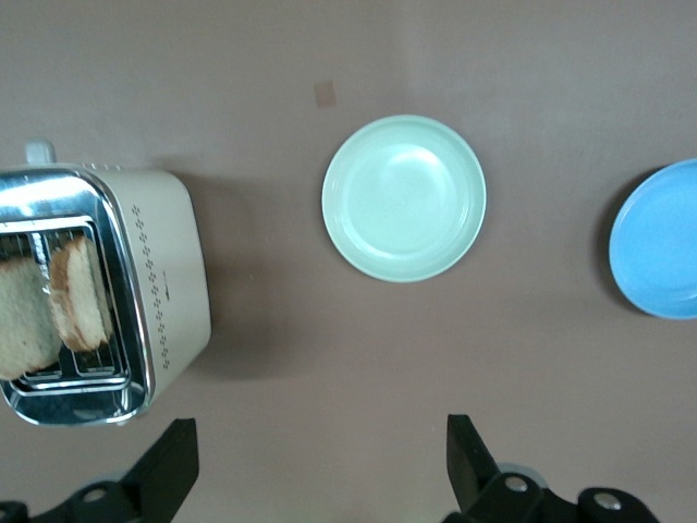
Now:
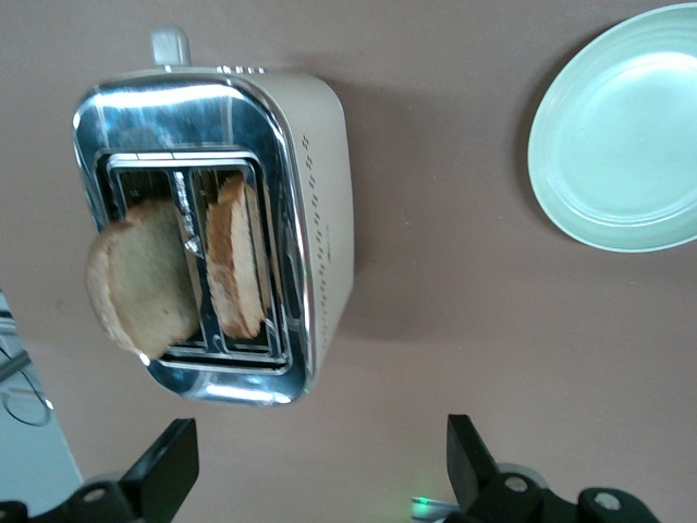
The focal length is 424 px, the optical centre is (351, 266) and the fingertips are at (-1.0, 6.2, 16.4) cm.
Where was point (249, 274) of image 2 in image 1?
[89, 303]
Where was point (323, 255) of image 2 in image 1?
[159, 292]
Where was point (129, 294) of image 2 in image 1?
out of view
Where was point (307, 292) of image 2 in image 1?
[140, 318]
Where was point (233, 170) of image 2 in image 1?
[77, 230]
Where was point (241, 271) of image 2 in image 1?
[79, 297]
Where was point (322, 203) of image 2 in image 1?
[157, 254]
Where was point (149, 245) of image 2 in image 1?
[12, 289]
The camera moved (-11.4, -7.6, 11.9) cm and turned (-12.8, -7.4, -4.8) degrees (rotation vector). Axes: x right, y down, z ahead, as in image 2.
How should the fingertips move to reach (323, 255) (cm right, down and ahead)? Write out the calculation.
Match in image 1: (159, 292)
Lens distortion: small
Without the rotation = (159, 292) rotated by (12.8, 7.4, 4.8) degrees = (222, 184)
Parallax in x = 222 − 323 = -101 px
Pixels from centre = 222 − 351 = -129 px
Depth = (focal length × move right − pixels from centre × move ahead) ÷ parallax = (424 × (-11.4) − (-129) × 11.9) ÷ (-101) = (-4833.6 − (-1535.1)) ÷ (-101) = -3298.5 ÷ (-101) = 32.7 cm
Right of the camera = (x − centre x) × depth ÷ focal length = (323 − 351) × 32.7 ÷ 424 = -2.2 cm
Down from the camera = (y − centre y) × depth ÷ focal length = (255 − 266) × 32.7 ÷ 424 = -0.8 cm
Offset = (right, down, depth) − fingertips = (-2.2, -0.8, 32.7) − (-1.0, 6.2, 16.4) = (-1.2, -7.0, 16.3) cm
Is that point where the fingertips would close? no
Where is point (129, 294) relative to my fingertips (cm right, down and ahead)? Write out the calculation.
Match in image 1: out of view, so can't triangulate
Depth by eye ≈ 27.0 cm
Right of the camera ≈ -14.3 cm
Down from the camera ≈ 1.8 cm
Offset = (right, down, depth) − fingertips = (-14.3, 1.8, 27.0) − (-1.0, 6.2, 16.4) = (-13.3, -4.4, 10.6) cm
Is that point where the fingertips would close? no
